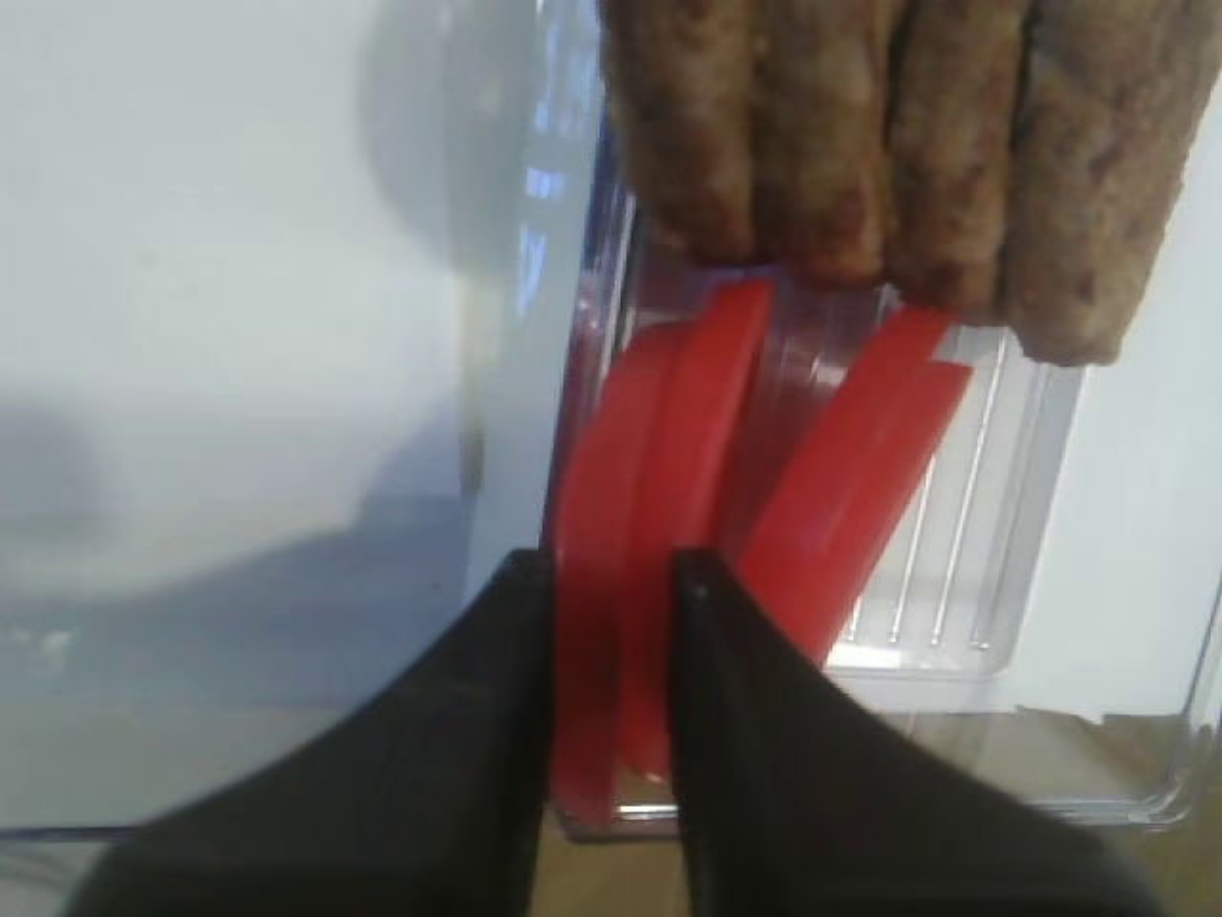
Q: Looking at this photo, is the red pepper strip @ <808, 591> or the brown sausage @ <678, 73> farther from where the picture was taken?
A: red pepper strip
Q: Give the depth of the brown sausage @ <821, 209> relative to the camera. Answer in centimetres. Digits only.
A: 12.5
